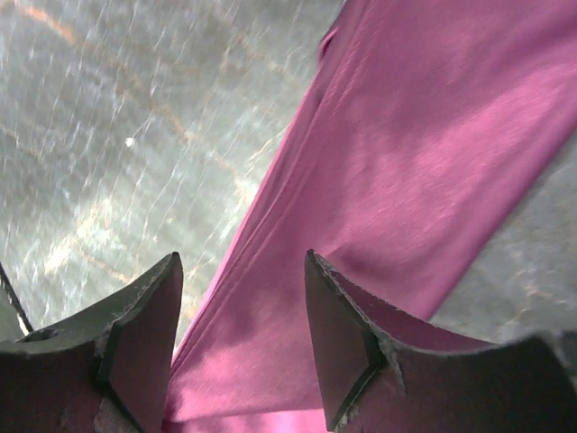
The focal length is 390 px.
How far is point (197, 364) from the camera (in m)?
0.19
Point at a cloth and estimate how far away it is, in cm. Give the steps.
Position in the image: (460, 83)
Edges: (288, 131), (464, 269)
Span in pixels = √((464 - 288)² + (269 - 131)²) = 224 px
Real span ≈ 8.6 cm
Depth = focal length · real span / span in pixels = 390 · 8.6 / 224 = 15.0 cm
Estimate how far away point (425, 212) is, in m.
0.15
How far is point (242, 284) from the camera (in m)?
0.17
